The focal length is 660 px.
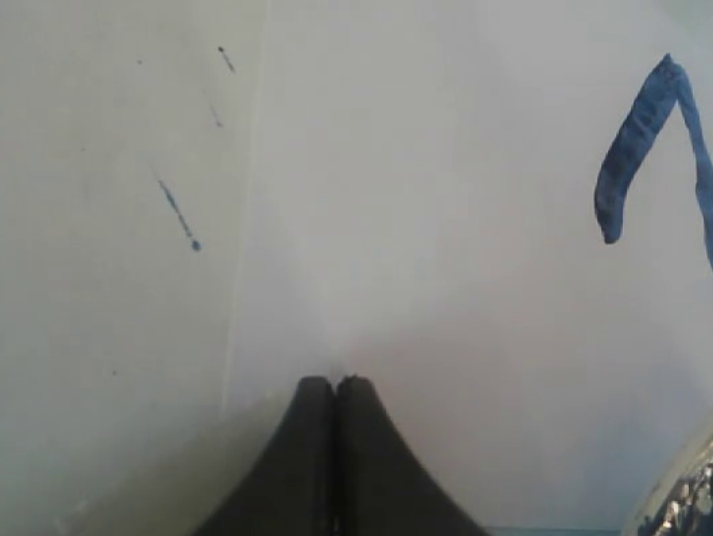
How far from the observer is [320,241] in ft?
0.467

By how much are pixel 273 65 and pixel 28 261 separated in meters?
0.070

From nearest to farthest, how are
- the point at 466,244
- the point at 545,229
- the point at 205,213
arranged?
the point at 205,213 < the point at 466,244 < the point at 545,229

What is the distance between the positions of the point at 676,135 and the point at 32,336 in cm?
26.6

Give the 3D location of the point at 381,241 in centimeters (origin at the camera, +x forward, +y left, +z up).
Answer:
(15.4, -0.6, 0.6)

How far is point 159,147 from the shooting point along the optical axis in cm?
12.2

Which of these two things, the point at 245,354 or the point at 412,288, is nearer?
the point at 245,354

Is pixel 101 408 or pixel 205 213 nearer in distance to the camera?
pixel 101 408

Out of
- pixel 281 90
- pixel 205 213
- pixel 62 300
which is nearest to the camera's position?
pixel 62 300

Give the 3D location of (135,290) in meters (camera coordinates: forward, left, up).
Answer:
(0.112, 0.038, -0.004)

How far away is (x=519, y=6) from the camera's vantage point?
22.4 cm

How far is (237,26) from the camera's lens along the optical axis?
0.141m

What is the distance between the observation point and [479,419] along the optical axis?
162mm

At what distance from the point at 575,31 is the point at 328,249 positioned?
6.15 inches

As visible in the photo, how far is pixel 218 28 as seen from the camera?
0.450 feet

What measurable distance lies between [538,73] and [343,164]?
10.2cm

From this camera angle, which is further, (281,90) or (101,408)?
(281,90)

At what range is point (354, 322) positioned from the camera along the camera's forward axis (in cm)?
14.3

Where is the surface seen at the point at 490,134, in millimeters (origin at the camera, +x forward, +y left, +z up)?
(195, -39, 39)

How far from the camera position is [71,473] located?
10.0 cm

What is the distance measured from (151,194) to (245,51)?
42 mm

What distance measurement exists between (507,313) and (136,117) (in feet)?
0.355

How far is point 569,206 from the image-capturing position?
0.215 m
